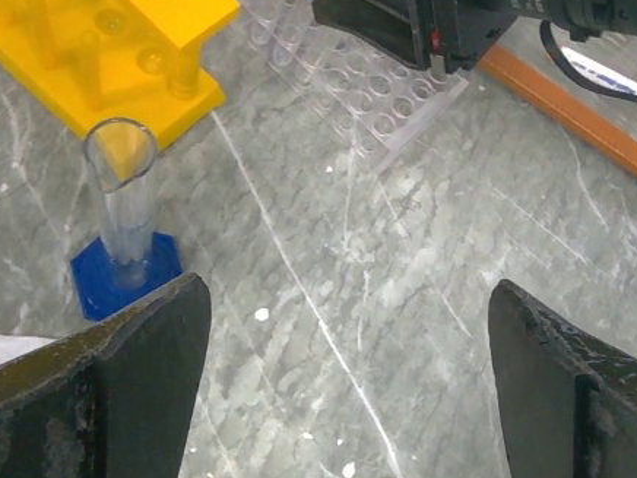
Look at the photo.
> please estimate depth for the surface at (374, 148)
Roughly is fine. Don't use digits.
three hundred ninety-six millimetres
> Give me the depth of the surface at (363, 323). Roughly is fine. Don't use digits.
three hundred sixty-three millimetres
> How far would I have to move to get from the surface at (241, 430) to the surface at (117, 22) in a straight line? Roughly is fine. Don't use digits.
two hundred thirty-three millimetres
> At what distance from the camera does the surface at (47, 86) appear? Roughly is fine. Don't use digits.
three hundred forty millimetres
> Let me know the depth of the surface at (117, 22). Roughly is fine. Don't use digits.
three hundred fifty-nine millimetres
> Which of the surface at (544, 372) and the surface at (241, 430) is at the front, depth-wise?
the surface at (544, 372)
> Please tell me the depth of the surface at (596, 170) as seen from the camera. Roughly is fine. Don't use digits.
four hundred thirty-nine millimetres
